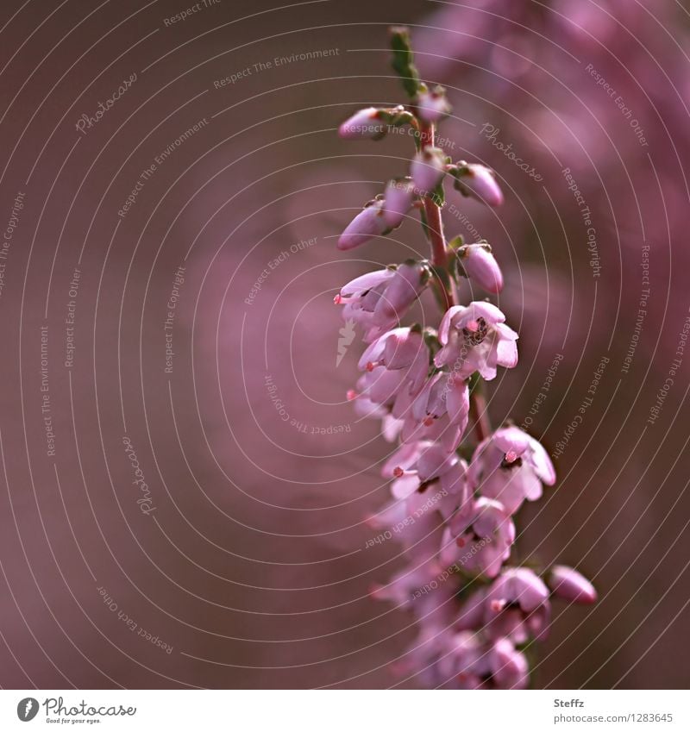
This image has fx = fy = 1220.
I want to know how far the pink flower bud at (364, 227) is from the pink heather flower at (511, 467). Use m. 0.014 meters
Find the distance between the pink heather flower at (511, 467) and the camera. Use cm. It's about 6.1 centimeters away.
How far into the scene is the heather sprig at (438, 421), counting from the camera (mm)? The camera is 60 millimeters from the heather sprig at (438, 421).
